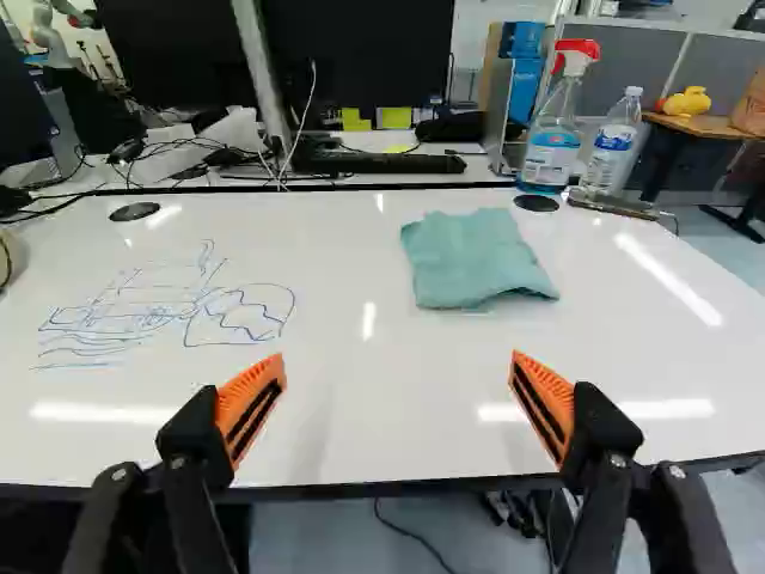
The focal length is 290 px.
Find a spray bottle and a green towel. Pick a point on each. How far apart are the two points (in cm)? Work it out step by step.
Spray bottle: at (554, 151), depth ≈ 57.8 cm
Green towel: at (475, 257), depth ≈ 40.3 cm
Difference in the image plane ≈ 32.2 cm
Depth difference = 57.8 - 40.3 = 17.5 cm
Straight-line distance = sqrt(difference in the image plane^2 + depth difference^2) = sqrt(32.2^2 + 17.5^2) = 36.6 cm
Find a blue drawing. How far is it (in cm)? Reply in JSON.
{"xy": [155, 312], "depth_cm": 34.9}
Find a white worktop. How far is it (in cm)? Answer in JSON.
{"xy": [359, 413], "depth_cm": 25.0}
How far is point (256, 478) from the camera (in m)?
0.211
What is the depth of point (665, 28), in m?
1.313
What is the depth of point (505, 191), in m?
0.655
